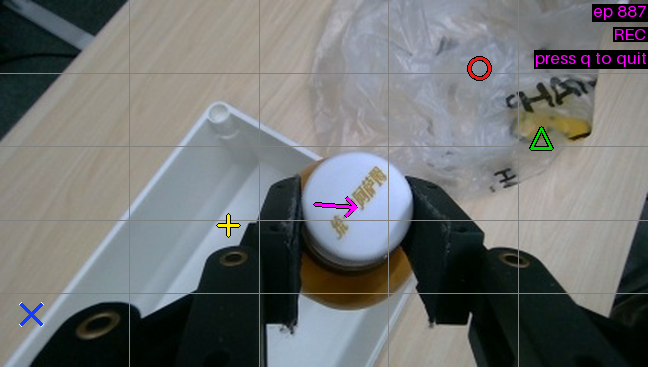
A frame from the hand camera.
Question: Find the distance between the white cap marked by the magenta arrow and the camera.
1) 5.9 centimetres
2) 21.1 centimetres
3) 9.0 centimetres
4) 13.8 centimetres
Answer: 3

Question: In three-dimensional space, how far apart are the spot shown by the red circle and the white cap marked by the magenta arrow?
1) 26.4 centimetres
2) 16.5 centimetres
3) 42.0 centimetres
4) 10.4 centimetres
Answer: 1

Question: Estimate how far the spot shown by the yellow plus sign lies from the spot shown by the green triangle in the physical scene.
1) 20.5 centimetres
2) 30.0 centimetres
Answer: 2

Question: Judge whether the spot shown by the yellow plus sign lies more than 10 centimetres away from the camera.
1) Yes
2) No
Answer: 1

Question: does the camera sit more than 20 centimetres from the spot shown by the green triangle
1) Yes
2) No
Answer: 1

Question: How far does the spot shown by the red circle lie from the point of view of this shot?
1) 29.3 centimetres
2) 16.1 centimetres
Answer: 1

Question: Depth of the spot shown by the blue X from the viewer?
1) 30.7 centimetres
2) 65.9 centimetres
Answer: 1

